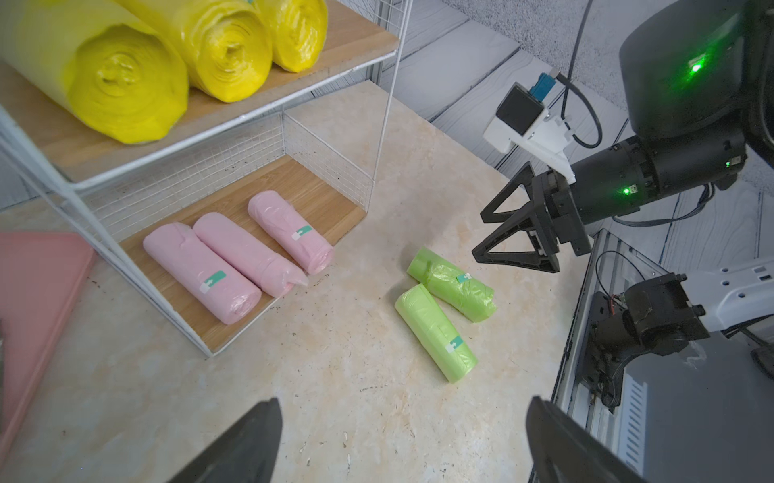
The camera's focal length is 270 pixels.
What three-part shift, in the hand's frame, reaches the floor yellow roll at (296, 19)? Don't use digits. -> Left: seven centimetres / up: fourteen centimetres / forward: seventeen centimetres
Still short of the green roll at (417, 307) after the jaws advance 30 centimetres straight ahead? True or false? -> False
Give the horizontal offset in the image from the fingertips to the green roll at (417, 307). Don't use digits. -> Right: three centimetres
